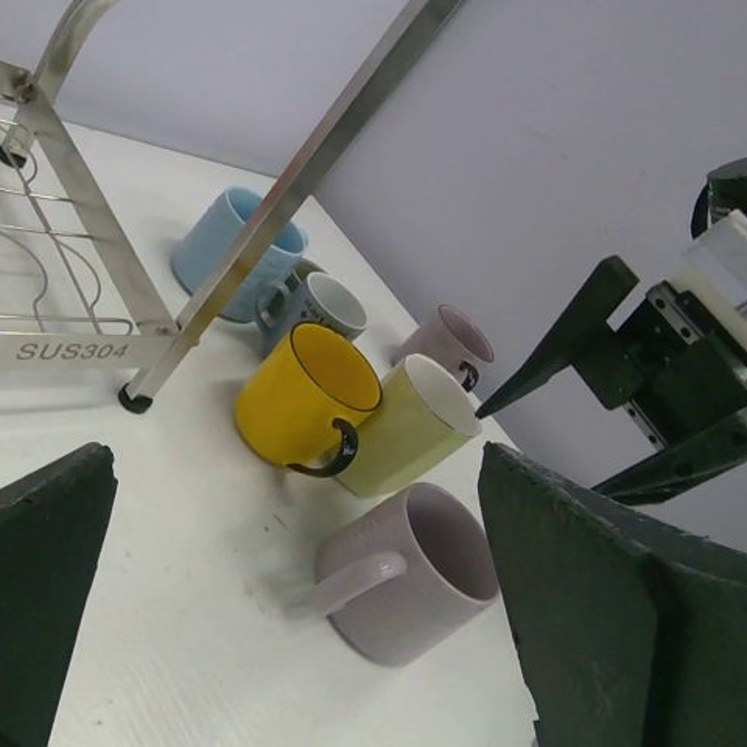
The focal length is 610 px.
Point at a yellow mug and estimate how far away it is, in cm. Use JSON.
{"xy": [305, 400], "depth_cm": 43.1}
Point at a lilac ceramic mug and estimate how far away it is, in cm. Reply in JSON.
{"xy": [406, 575], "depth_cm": 37.4}
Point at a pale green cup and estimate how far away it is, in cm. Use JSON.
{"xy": [424, 420], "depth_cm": 45.3}
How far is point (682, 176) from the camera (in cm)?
71.8
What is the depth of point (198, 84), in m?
0.724
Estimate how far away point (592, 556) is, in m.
0.091
